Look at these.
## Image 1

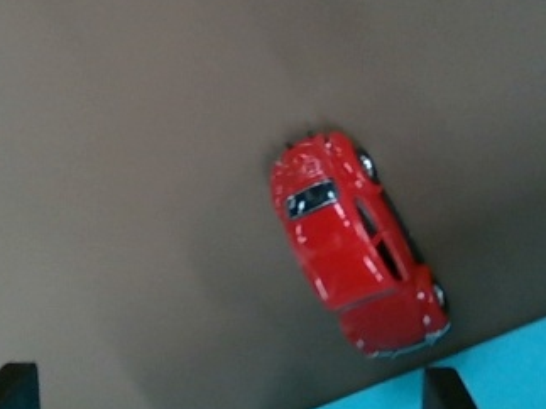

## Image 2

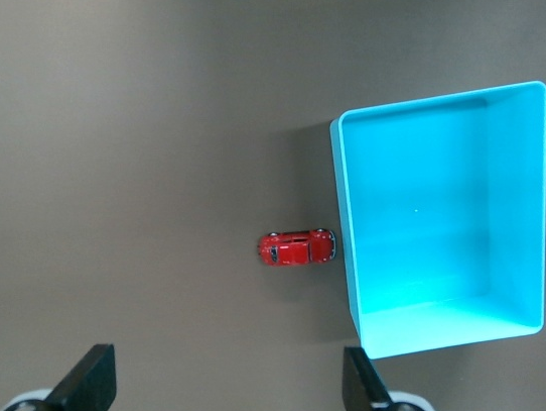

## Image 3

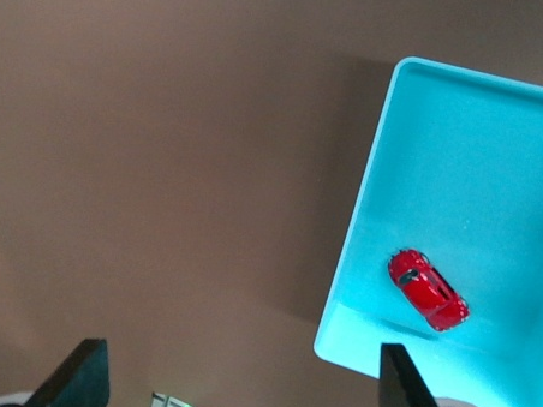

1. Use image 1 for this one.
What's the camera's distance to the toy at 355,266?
10.1 inches
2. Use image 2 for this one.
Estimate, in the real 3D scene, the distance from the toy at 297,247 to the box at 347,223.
3.1 inches
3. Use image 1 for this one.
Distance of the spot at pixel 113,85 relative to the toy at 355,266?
5.0 inches
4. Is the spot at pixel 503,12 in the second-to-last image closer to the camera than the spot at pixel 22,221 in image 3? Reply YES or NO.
YES
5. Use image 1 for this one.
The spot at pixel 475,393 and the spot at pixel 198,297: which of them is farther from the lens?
The spot at pixel 198,297
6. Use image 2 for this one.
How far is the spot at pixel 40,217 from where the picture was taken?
21.1 inches
